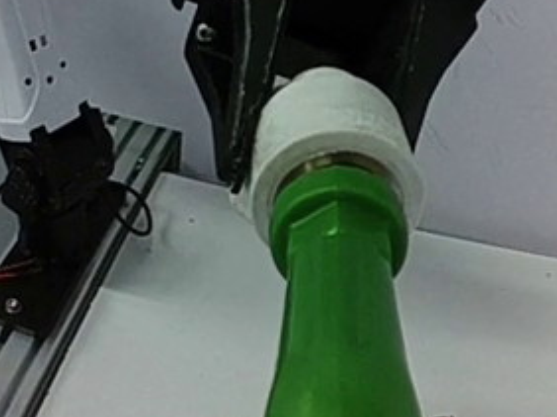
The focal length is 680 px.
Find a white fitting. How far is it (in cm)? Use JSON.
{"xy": [326, 113], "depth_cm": 14.0}
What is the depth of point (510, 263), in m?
0.701
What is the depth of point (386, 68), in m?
0.197
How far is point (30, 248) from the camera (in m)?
0.543
